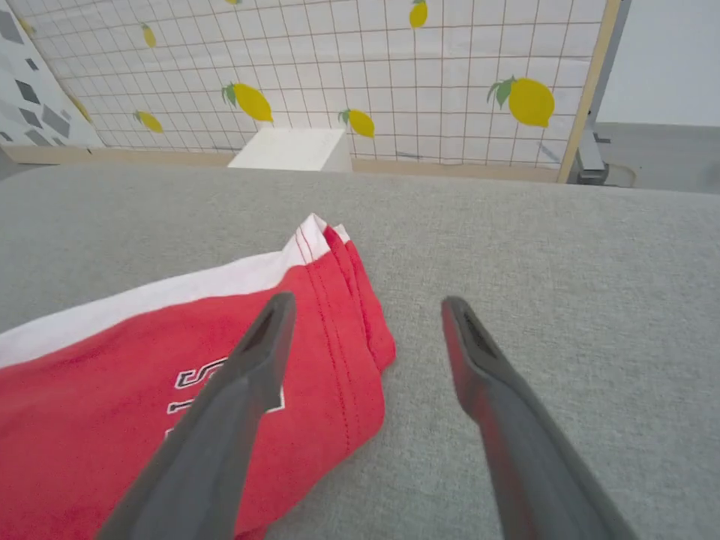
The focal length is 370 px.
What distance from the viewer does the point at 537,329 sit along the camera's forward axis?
189mm

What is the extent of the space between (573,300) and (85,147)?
4.587 feet

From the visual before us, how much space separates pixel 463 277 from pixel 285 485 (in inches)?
5.61

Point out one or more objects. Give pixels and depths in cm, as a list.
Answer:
- white box (294, 151): 79.5 cm

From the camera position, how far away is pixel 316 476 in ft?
0.463

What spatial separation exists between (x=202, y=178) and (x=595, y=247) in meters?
0.328

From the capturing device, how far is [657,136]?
80.3 cm

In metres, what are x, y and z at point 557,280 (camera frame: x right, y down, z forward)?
(0.111, 0.006, 0.208)

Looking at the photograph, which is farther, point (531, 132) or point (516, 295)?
point (531, 132)

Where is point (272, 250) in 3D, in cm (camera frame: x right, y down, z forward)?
(-6.1, -1.3, 25.7)

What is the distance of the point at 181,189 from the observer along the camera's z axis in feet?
1.111

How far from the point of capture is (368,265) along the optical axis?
9.23 inches

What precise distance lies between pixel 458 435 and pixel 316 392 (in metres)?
0.063

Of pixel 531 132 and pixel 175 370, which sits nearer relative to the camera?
pixel 175 370

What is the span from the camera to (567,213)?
250mm

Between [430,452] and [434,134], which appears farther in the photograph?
[434,134]

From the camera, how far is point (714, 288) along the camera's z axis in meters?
0.193

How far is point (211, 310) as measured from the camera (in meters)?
0.202
